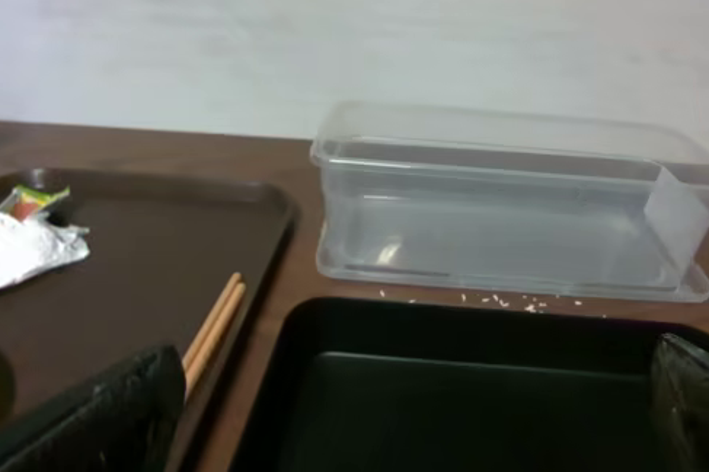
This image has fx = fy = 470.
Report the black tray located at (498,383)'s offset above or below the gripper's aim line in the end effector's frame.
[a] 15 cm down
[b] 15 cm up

a

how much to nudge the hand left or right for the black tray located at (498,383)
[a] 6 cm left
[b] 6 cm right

b

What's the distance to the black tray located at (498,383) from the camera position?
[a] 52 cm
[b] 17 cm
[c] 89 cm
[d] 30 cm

d

